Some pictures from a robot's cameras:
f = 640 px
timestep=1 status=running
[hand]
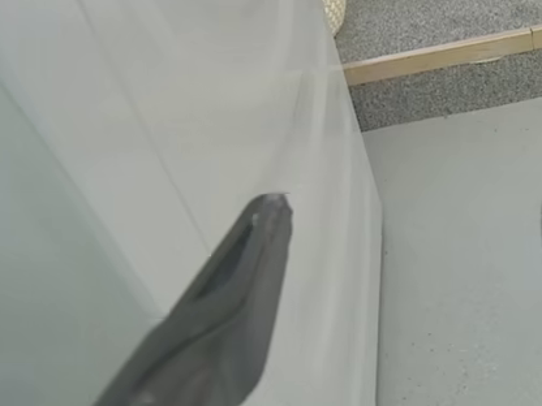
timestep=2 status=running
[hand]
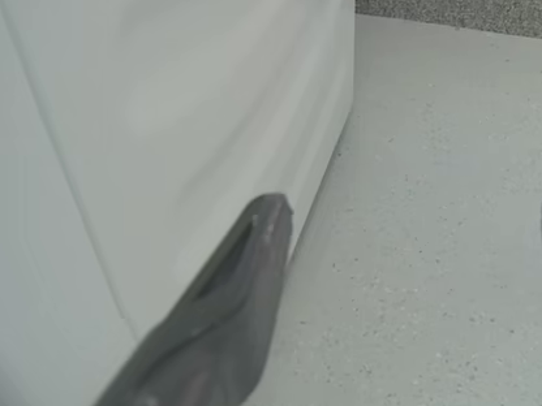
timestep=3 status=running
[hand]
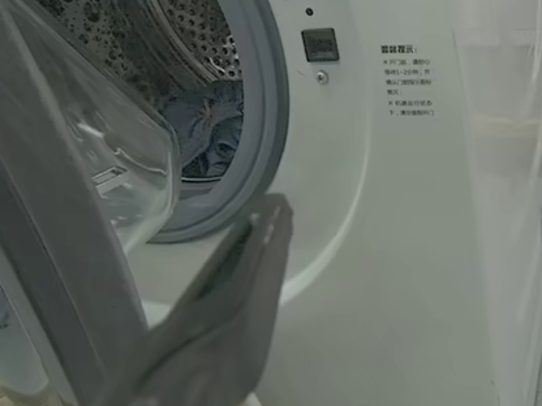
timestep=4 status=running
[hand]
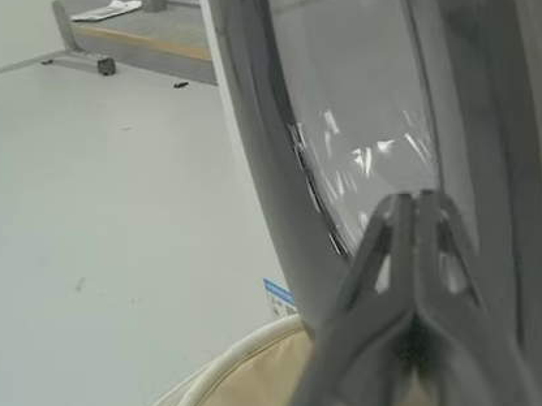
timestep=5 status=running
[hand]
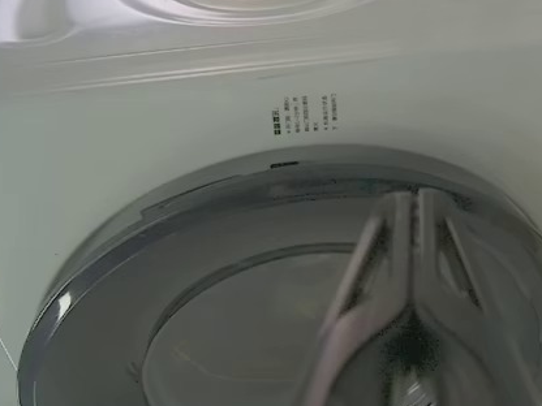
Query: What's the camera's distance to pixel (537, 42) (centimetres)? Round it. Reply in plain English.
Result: Along the camera's viewing axis, pixel (537, 42) is 43 cm out.
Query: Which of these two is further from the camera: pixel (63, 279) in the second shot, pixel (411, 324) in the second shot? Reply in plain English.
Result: When pixel (63, 279) in the second shot and pixel (411, 324) in the second shot are compared by camera distance, the farther is pixel (411, 324) in the second shot.
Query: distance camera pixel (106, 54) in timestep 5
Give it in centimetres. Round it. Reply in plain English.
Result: The z-distance from the camera to pixel (106, 54) in timestep 5 is 47 cm.
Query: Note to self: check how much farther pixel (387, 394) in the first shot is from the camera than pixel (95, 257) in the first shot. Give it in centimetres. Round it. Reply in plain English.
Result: Relative to pixel (95, 257) in the first shot, pixel (387, 394) in the first shot is further back by 37 cm.
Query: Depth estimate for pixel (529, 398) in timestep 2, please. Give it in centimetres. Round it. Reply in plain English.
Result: The distance from the camera to pixel (529, 398) in timestep 2 comes out to 46 cm.
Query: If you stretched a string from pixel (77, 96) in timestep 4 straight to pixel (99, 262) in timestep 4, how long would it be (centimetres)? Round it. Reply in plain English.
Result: As the crow flies, pixel (77, 96) in timestep 4 to pixel (99, 262) in timestep 4 is 100 cm.
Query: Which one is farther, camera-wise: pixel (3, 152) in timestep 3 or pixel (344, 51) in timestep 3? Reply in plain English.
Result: Of pixel (3, 152) in timestep 3 and pixel (344, 51) in timestep 3, the camera is farther from pixel (344, 51) in timestep 3.
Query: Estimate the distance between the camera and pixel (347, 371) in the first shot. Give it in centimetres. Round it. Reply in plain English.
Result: Pixel (347, 371) in the first shot sits 53 cm from the camera.
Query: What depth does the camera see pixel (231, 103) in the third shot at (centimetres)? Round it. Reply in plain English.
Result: In camera coordinates, pixel (231, 103) in the third shot has a depth of 64 cm.
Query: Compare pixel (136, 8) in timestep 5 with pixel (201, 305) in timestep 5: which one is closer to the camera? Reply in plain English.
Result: Out of pixel (136, 8) in timestep 5 and pixel (201, 305) in timestep 5, closest to the camera is pixel (136, 8) in timestep 5.
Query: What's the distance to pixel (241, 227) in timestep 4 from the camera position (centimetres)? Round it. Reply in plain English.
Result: Looking through the camera, pixel (241, 227) in timestep 4 is about 124 cm away.
